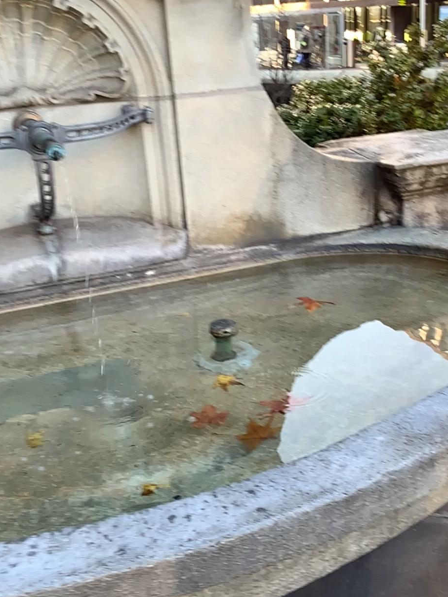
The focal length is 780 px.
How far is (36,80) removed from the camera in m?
2.50

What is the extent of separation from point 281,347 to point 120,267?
0.62 m

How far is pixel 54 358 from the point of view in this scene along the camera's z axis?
8.50 ft

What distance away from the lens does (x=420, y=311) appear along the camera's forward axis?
294cm

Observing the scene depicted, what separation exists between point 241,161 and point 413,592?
147cm

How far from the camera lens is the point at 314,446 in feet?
5.50

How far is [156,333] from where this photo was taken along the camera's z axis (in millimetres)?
2653

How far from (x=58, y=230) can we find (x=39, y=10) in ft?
2.30

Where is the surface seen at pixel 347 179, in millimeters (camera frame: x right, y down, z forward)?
(452, -436, 2824)

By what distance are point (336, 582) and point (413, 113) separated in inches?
102

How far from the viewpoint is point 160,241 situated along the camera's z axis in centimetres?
269

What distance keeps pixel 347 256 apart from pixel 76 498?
1.64 m

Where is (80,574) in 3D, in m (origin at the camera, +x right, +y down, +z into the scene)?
(-0.23, 0.44, 1.26)

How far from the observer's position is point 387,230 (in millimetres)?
2833

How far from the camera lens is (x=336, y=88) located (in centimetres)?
448

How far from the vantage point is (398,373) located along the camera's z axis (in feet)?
6.02

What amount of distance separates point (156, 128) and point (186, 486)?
145 centimetres

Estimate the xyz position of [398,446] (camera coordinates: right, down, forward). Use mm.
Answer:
(341, 289, 1515)
